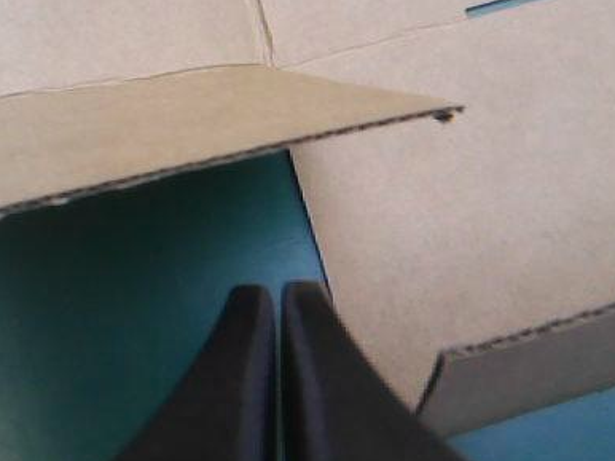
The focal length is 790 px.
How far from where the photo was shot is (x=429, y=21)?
0.720ft

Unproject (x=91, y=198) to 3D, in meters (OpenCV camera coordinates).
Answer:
(-0.059, -0.009, 0.212)

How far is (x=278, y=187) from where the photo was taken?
0.707 feet

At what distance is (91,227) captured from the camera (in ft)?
0.691

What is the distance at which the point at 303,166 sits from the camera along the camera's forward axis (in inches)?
8.53

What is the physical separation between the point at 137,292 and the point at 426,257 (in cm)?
7.7

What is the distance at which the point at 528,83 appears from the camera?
0.723 feet

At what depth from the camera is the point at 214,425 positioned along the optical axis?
0.082 m

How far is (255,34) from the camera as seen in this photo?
0.213 meters

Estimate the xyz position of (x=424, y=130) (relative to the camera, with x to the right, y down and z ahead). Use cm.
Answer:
(3.2, -2.8, 21.8)

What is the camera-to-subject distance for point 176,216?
0.213 metres

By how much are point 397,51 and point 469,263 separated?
0.200ft

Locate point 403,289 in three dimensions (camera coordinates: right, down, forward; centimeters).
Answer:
(2.5, 1.5, 21.3)

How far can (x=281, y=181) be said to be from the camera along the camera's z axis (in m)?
0.216

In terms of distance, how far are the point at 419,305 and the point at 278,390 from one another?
11.3 centimetres

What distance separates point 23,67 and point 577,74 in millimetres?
153

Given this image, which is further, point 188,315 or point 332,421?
point 188,315

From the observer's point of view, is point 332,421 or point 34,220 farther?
point 34,220

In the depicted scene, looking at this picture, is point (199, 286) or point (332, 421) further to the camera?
point (199, 286)

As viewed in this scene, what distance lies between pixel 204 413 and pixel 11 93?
14.4 centimetres

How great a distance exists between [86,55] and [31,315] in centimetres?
6.9
